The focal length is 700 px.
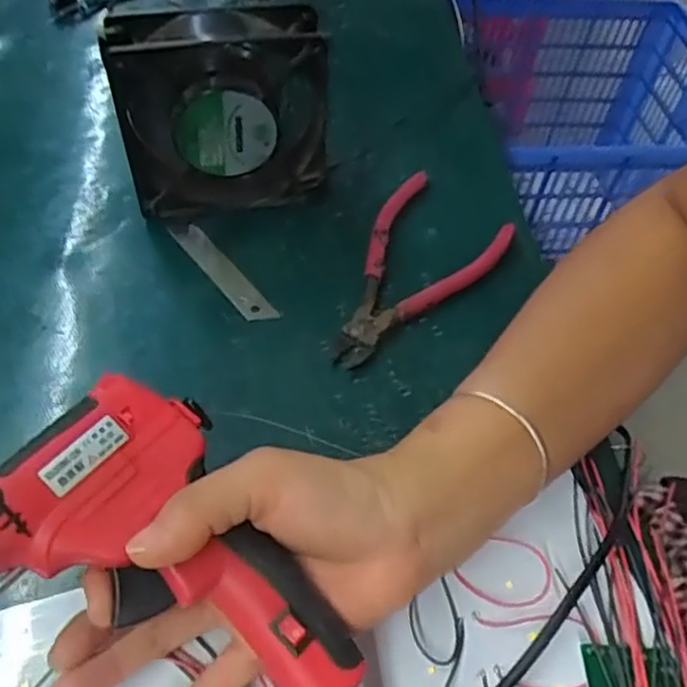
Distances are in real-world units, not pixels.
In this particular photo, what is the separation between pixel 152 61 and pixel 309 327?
170 millimetres

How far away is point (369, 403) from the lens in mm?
384

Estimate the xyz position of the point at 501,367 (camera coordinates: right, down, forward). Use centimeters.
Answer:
(7.3, 1.1, 32.5)

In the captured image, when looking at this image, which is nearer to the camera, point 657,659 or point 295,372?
point 657,659

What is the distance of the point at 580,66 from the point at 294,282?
1.180 m

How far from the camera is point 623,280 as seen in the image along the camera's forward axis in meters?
0.331

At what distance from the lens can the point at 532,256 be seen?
0.466m

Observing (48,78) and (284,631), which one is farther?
(48,78)

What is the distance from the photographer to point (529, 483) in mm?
309

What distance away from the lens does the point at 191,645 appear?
299 millimetres

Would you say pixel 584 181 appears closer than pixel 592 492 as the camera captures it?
No

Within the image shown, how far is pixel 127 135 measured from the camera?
1.403 feet

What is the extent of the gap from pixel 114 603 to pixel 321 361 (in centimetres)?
17.9

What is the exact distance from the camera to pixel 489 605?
31.9 cm

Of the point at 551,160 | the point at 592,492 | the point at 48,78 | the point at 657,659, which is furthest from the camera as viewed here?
the point at 551,160

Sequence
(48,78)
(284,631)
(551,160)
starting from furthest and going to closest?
1. (551,160)
2. (48,78)
3. (284,631)

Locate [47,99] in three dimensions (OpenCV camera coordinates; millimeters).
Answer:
(-229, -189, 540)

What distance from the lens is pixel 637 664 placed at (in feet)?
0.987

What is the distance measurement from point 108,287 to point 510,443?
0.253 meters

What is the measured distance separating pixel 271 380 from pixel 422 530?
14.7 cm

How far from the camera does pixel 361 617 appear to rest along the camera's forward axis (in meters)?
0.279

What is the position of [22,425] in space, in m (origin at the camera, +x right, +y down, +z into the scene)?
(-0.168, 0.043, 0.367)

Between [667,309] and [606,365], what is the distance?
0.176 feet
